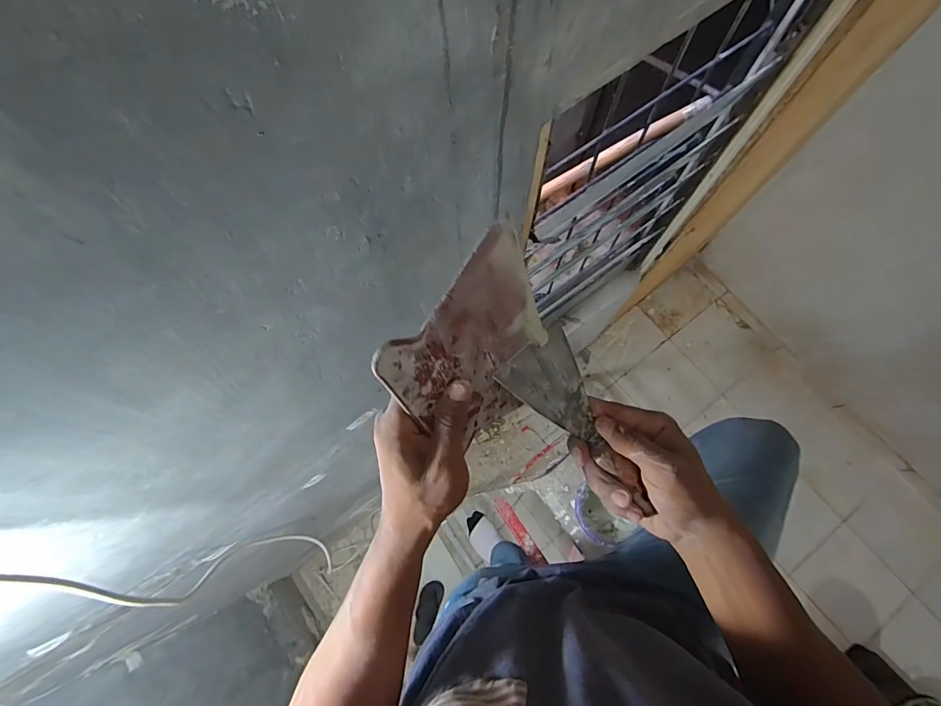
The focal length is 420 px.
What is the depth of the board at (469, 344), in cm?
29.8
